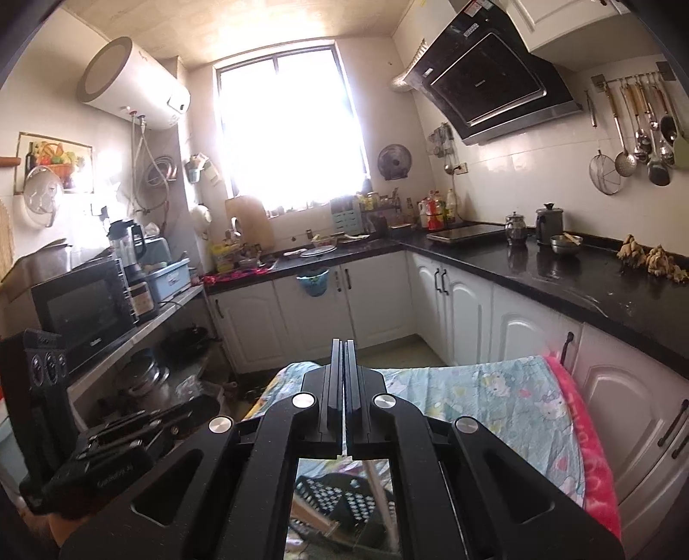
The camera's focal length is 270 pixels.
How far back from the lens is pixel (422, 396)?
0.54 meters or so.
Which is closer to the camera if you compare pixel (186, 322) and pixel (311, 163)?
Pixel (186, 322), it seems.
Checking: how far is pixel (409, 151) from my camera right now?
1.93 meters, roughly.
distance from camera to pixel (402, 135)?
Close to 1.91 meters.
Compare the depth of pixel (187, 337) and pixel (261, 228); which is closer to the camera?
Going with pixel (187, 337).
